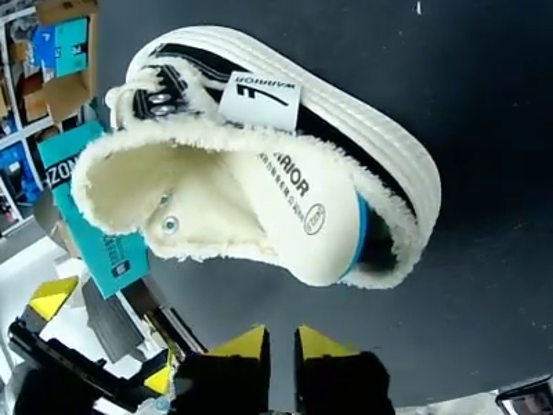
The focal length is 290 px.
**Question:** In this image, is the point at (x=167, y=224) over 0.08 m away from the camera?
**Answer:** yes

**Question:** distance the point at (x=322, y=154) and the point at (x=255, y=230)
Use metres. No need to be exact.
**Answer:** The distance is about 0.07 m.

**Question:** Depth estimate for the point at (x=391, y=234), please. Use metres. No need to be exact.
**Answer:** Its depth is about 0.11 m.

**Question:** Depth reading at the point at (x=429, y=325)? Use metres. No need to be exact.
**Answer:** It's 0.17 m away.

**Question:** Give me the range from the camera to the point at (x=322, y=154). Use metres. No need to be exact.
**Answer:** It's roughly 0.11 m from the lens.

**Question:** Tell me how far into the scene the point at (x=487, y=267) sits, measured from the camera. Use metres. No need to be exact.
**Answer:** About 0.13 m.

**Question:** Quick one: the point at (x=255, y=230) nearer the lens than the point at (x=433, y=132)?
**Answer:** no

